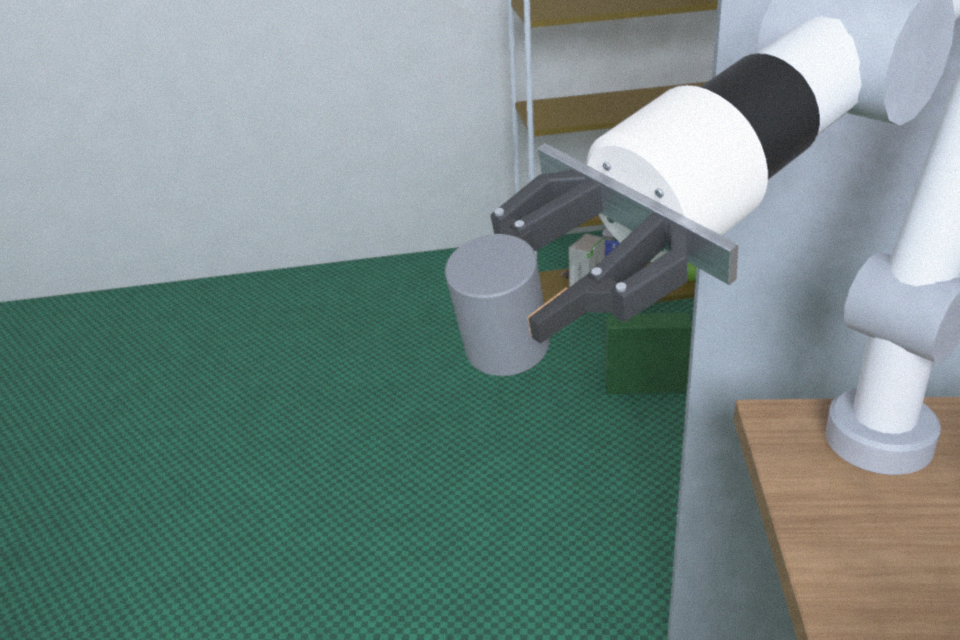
The depth of the cylinder near [496, 302] is 0.384 m.
From the camera's viewpoint, the farther of pixel [855, 407] and pixel [306, 364] is pixel [306, 364].
Along the camera's viewing axis, pixel [939, 388] is 1.138 m out.
Pixel [868, 413] is at a depth of 0.814 m.
Pixel [926, 314] has a depth from the camera of 0.728 m.
From where the picture was taken, pixel [133, 511] is about 2.042 m away.
